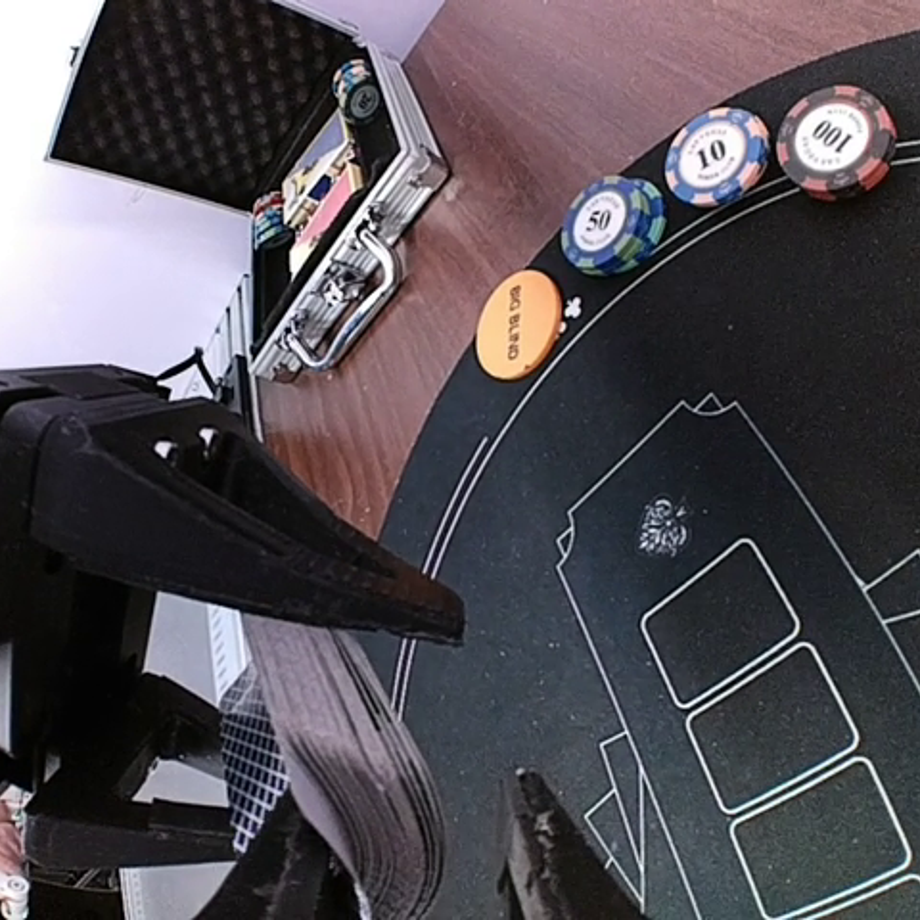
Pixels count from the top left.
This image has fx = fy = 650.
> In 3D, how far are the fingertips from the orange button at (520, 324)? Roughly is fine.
Around 21 centimetres, I'd say.
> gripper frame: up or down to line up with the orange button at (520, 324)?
It's up.
